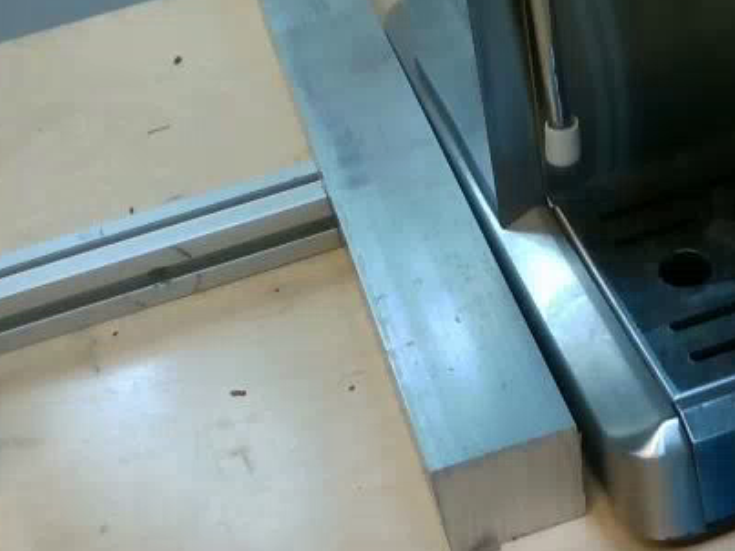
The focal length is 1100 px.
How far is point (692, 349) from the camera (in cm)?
36.2
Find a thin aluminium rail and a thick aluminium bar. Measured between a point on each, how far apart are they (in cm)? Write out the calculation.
Thin aluminium rail: at (104, 263), depth ≈ 48.1 cm
Thick aluminium bar: at (433, 300), depth ≈ 40.3 cm
Offset across the image ≈ 14.7 cm
Depth offset = 48.1 − 40.3 = 7.8 cm
Straight-line distance = √(offset across the image² + depth offset²) = √(14.7² + 7.8²) = 16.6 cm
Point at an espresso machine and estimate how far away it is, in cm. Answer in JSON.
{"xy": [615, 391], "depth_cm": 36.0}
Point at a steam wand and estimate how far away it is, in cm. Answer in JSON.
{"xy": [553, 81], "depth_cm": 38.1}
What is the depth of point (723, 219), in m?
0.403
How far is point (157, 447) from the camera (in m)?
0.447
